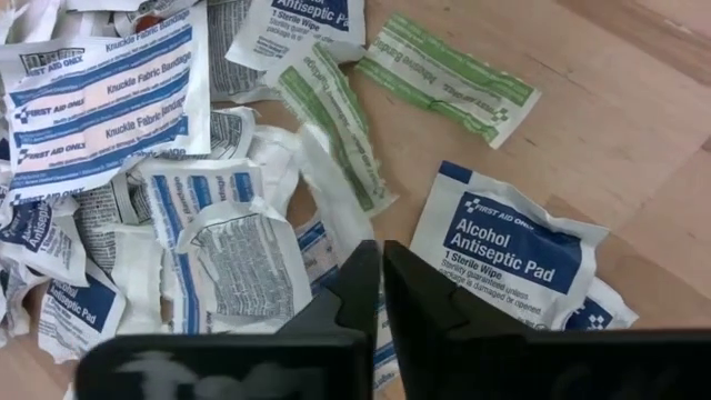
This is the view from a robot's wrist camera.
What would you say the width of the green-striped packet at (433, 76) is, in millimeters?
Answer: The breadth of the green-striped packet at (433, 76) is about 20mm.
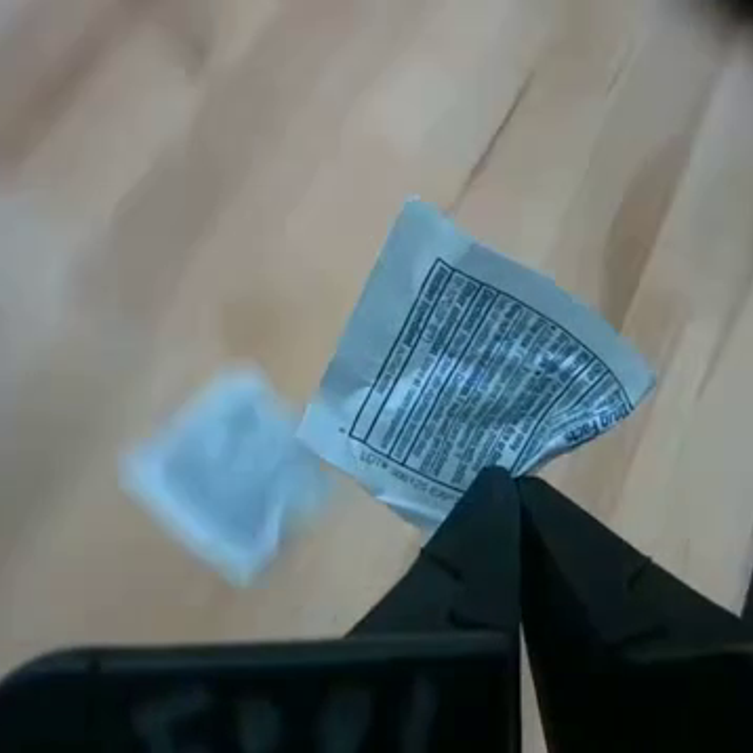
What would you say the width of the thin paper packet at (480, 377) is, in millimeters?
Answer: The breadth of the thin paper packet at (480, 377) is about 38mm.
